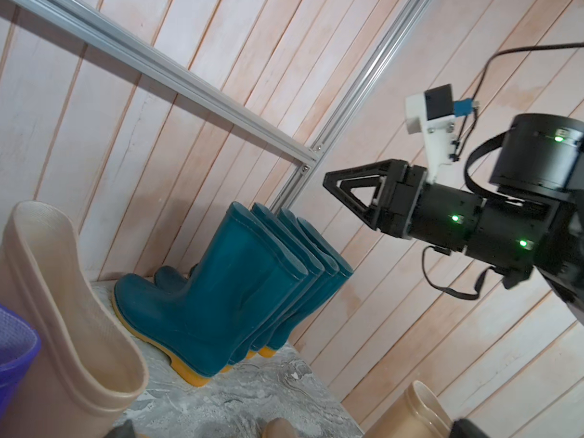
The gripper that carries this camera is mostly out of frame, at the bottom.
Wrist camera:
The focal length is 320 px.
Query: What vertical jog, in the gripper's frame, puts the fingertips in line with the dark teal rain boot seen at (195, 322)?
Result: 23.5 cm down.
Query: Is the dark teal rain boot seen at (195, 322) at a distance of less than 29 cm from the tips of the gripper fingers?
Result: No.
